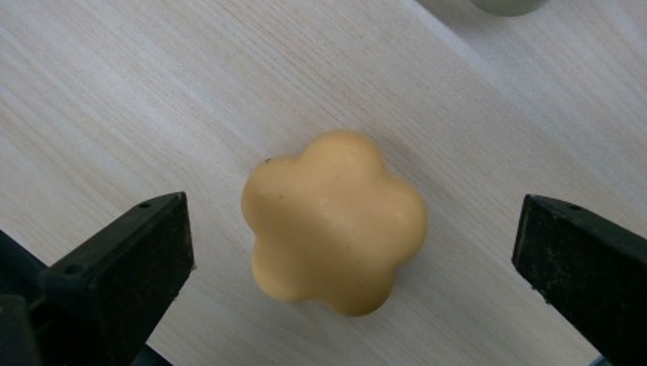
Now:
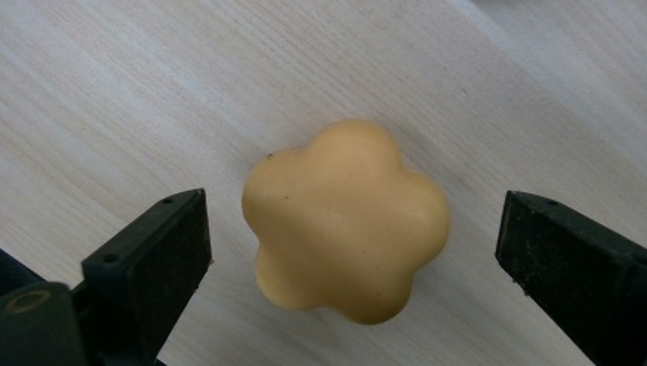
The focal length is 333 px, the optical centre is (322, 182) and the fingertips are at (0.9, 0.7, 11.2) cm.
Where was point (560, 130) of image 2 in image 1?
[531, 145]
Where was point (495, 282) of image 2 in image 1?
[474, 285]
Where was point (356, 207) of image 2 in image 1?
[343, 207]
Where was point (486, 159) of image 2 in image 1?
[464, 169]
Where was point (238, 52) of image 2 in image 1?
[243, 69]
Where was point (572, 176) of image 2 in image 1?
[543, 187]
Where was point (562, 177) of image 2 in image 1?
[533, 188]
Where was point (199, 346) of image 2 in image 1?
[196, 341]
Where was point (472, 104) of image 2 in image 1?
[451, 120]
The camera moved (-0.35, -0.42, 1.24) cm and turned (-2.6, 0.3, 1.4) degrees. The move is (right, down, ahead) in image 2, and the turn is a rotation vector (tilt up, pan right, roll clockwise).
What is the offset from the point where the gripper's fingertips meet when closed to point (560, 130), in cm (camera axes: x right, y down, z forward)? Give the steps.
In image 1: (531, 145)
Lens distortion: small
Corrected for the turn = (531, 145) rotated by (2.6, -0.3, -1.4) degrees = (529, 125)
Disparity in x = 529 − 560 = -31 px
Pixels from centre = 529 − 322 = 207 px
Depth = (focal length × move right − pixels from centre × move ahead) / disparity = (333 × (-0.35) − 207 × 1.24) / (-31) = (-116.55 − 256.68) / (-31) = -373.23 / (-31) = 12.0 cm
Right of the camera = (x − centre x) × depth / focal length = (560 − 322) × 12.0 / 333 = 8.6 cm
Down from the camera = (y − centre y) × depth / focal length = (130 − 182) × 12.0 / 333 = -1.9 cm
Offset = (right, down, depth) − fingertips = (8.6, -1.9, 12.0) − (0.9, 0.7, 11.2) = (7.7, -2.6, 0.8) cm
Between the fingers? no
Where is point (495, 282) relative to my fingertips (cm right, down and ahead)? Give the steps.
In image 1: (474, 285)
Lens distortion: small
Corrected for the turn = (474, 285) rotated by (2.6, -0.3, -1.4) degrees = (472, 265)
Disparity in x = 472 − 495 = -23 px
Pixels from centre = 472 − 322 = 150 px
Depth = (focal length × move right − pixels from centre × move ahead) / disparity = (333 × (-0.35) − 150 × 1.24) / (-23) = (-116.55 − 186) / (-23) = -302.55 / (-23) = 13.2 cm
Right of the camera = (x − centre x) × depth / focal length = (495 − 322) × 13.2 / 333 = 6.9 cm
Down from the camera = (y − centre y) × depth / focal length = (282 − 182) × 13.2 / 333 = 4.0 cm
Offset = (right, down, depth) − fingertips = (6.9, 4.0, 13.2) − (0.9, 0.7, 11.2) = (6.0, 3.3, 2.0) cm
Between the fingers? no
